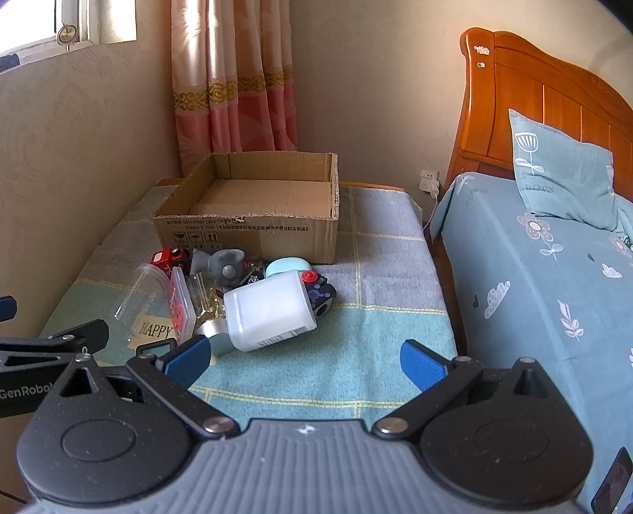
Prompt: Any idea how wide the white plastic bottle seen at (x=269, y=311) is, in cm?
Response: 8.5 centimeters

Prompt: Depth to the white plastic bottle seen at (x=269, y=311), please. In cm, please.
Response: 28.4 centimeters

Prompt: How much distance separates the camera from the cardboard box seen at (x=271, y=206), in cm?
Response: 49.6 centimeters

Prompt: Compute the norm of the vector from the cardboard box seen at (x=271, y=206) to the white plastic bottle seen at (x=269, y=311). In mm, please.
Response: 261 millimeters

